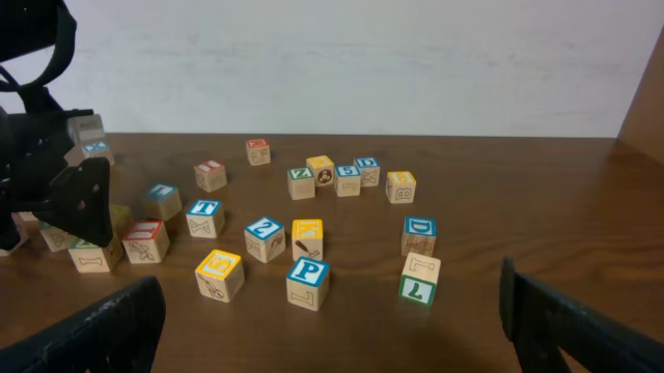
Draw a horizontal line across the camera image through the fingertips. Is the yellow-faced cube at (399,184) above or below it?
above
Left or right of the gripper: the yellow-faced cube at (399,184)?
right
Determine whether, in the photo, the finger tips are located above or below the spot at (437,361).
above
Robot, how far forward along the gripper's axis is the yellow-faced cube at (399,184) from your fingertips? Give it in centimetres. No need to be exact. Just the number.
32
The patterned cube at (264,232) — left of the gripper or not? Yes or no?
yes
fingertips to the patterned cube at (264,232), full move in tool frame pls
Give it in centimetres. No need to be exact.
left: 7; down: 11; forward: 21
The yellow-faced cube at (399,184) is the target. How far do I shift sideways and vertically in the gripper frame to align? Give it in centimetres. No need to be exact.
right: 9; down: 11
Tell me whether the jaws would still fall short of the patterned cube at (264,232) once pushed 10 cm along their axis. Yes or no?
yes
